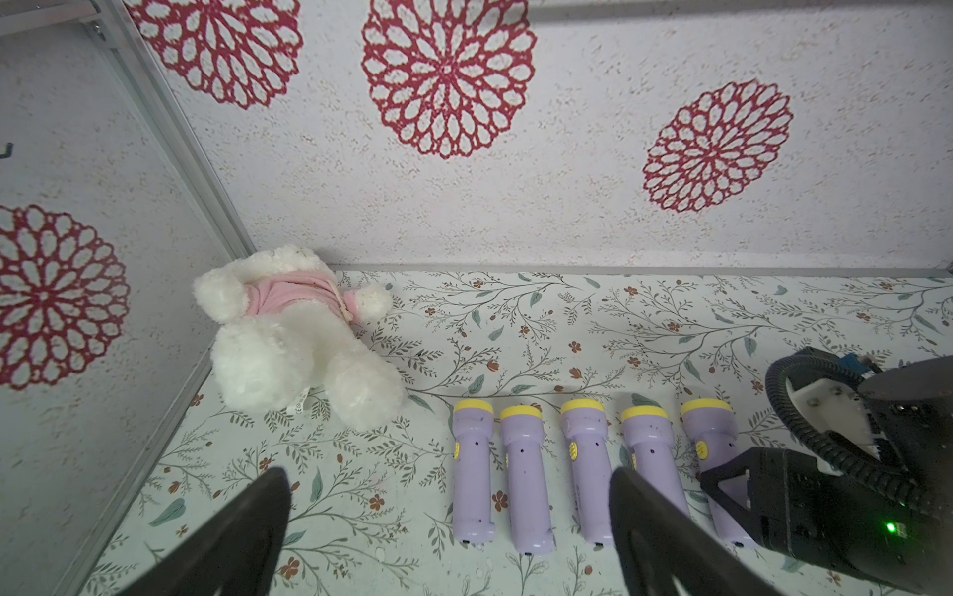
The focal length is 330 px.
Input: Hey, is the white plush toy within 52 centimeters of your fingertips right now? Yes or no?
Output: Yes.
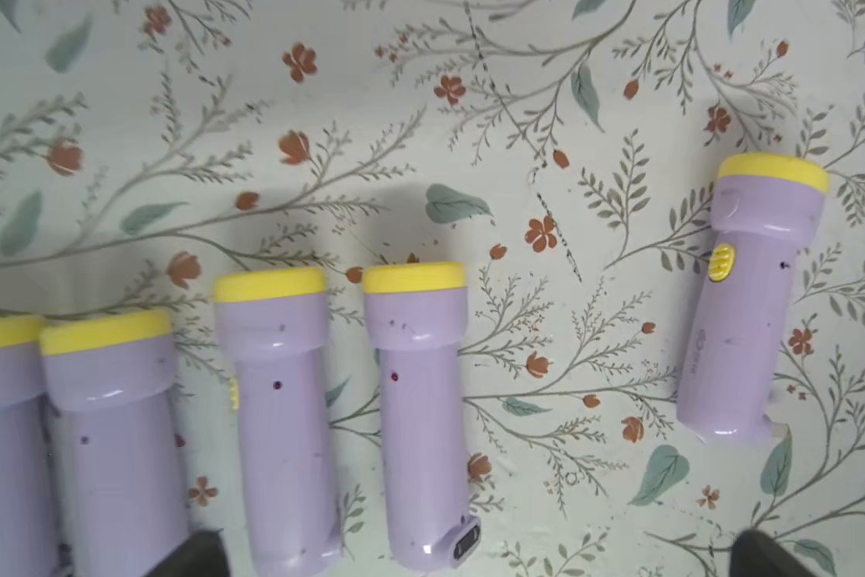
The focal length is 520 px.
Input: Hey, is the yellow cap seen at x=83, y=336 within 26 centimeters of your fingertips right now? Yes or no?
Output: Yes.
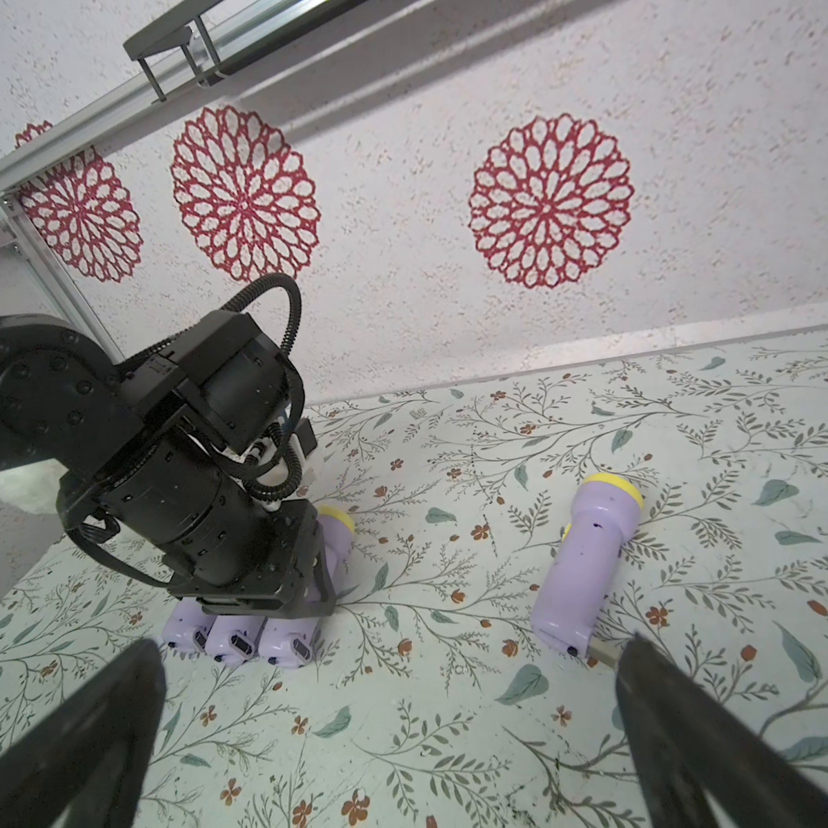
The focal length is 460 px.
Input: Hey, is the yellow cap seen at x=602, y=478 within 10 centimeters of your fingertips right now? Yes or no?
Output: No.
